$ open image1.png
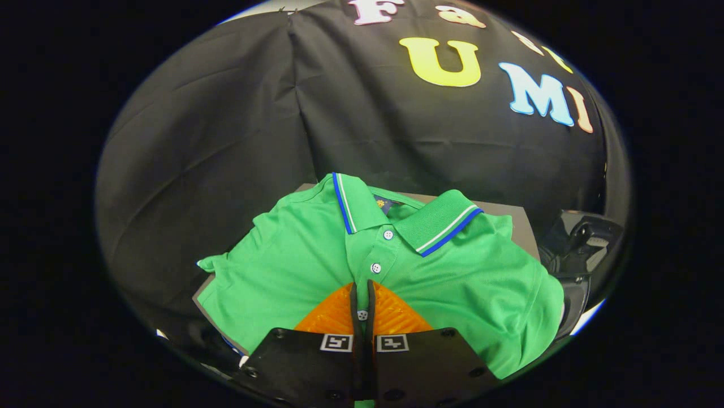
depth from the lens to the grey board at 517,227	18.1 cm
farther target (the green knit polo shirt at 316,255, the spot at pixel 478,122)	the spot at pixel 478,122
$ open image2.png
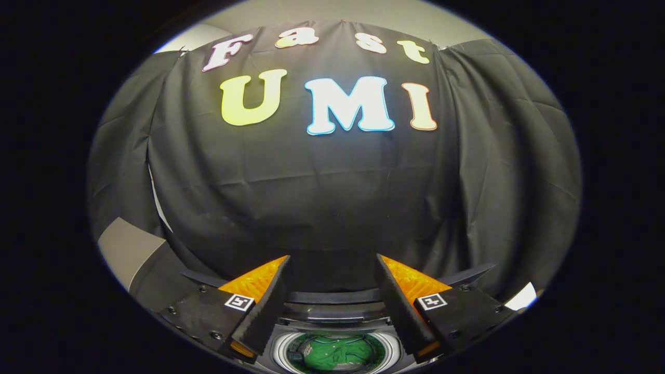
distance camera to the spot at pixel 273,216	71.7 cm
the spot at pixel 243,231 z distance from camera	72.9 cm
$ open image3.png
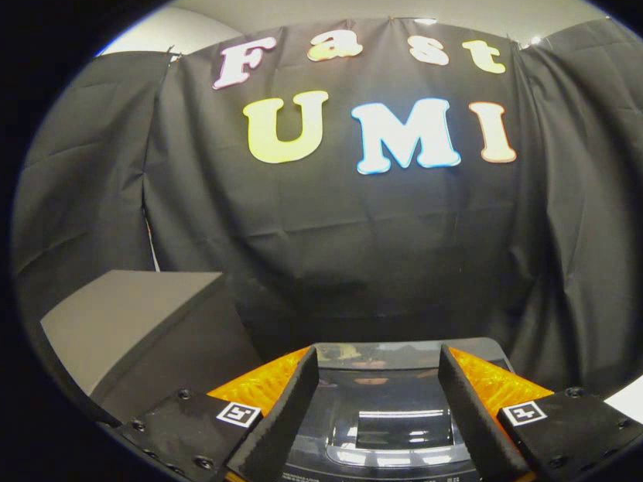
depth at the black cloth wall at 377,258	86.2 cm
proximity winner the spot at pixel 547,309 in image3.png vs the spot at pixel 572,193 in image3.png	the spot at pixel 572,193 in image3.png
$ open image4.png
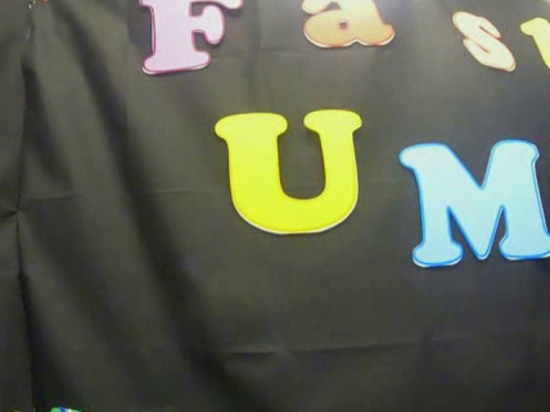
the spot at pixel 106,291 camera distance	85.2 cm
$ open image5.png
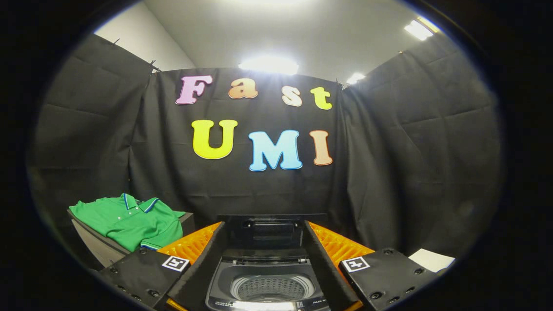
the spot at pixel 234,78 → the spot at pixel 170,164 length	92.0 cm
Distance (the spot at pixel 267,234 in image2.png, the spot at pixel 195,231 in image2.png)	44.1 cm
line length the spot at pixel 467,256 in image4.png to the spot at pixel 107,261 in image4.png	79.9 cm
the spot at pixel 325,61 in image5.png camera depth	229.3 cm
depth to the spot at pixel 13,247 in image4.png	80.1 cm
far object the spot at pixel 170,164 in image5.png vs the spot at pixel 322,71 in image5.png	the spot at pixel 322,71 in image5.png
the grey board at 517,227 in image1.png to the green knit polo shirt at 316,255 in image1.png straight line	24.9 cm
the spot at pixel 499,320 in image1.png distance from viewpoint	9.1 cm
